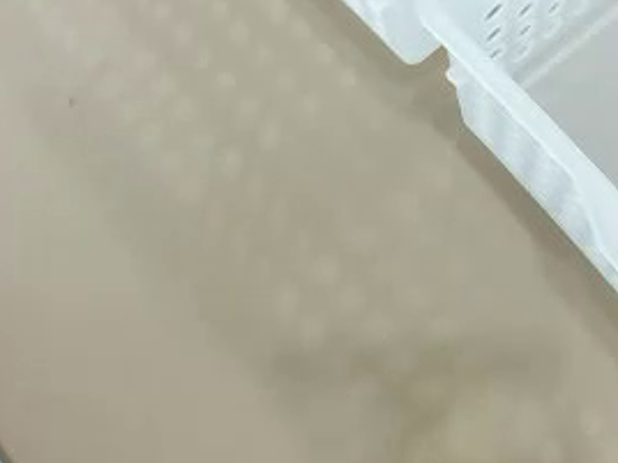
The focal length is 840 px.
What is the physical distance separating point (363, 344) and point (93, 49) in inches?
5.44

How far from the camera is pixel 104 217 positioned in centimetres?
26.6

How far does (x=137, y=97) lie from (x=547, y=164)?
144 millimetres

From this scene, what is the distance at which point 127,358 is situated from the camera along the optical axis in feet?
0.835

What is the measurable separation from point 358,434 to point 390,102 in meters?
0.103

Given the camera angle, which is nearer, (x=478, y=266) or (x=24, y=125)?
(x=478, y=266)

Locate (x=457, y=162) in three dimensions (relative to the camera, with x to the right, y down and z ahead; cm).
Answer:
(4.5, -2.2, 25.4)

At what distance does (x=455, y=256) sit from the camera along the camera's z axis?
0.812 ft

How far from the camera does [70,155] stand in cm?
27.4

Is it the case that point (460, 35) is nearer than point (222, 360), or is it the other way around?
point (460, 35)

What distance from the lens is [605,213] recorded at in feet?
0.566

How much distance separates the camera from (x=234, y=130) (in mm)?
267

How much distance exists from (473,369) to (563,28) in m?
0.110

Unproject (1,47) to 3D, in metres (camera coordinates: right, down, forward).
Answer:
(-0.112, -0.069, 0.288)

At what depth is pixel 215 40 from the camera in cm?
27.6

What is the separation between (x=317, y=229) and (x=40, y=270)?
9.2cm

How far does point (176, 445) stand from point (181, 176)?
0.085 metres

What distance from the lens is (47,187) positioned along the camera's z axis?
272 millimetres

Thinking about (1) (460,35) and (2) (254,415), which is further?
(2) (254,415)

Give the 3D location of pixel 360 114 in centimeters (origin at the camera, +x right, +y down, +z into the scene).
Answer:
(1.6, -3.7, 26.2)

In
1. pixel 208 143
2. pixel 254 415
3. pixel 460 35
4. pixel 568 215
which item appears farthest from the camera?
pixel 208 143

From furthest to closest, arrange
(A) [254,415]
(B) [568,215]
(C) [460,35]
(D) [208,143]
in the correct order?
(D) [208,143] > (A) [254,415] > (B) [568,215] > (C) [460,35]

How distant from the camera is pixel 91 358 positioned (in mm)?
256
